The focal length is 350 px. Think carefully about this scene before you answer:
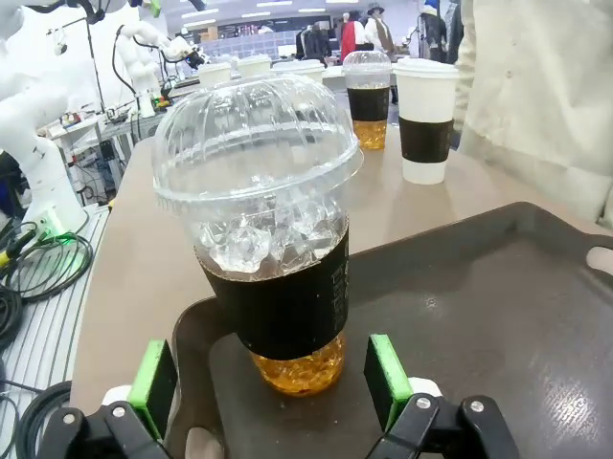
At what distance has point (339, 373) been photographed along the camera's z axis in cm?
21.4

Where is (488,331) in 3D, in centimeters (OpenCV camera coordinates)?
(13.7, 7.1, 23.1)

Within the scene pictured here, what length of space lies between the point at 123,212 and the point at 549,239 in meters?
0.583

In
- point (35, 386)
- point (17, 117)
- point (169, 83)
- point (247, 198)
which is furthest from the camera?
point (169, 83)

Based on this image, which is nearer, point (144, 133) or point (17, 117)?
point (17, 117)

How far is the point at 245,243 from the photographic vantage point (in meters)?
0.129

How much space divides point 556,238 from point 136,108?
101.66 inches

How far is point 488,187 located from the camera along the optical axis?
0.444 m

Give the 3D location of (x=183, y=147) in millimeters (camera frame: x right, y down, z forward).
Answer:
(-46, -33, 120)

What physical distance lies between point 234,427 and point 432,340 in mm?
150

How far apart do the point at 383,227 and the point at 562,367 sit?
0.789 ft

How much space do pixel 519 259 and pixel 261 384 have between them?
0.264 m

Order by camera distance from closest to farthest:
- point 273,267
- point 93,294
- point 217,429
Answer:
point 273,267 < point 217,429 < point 93,294

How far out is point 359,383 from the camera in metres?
0.211

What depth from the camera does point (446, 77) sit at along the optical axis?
377 mm

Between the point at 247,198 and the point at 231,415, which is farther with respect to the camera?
the point at 231,415

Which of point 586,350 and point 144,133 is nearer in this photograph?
point 586,350

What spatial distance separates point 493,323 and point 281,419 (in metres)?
0.173

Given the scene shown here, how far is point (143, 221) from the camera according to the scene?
1.497ft

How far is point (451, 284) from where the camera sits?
0.924 ft

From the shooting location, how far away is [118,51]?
189.6 centimetres

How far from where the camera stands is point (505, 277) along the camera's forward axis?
278 mm

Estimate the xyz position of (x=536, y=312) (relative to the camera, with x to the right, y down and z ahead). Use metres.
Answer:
(0.189, 0.062, 0.237)
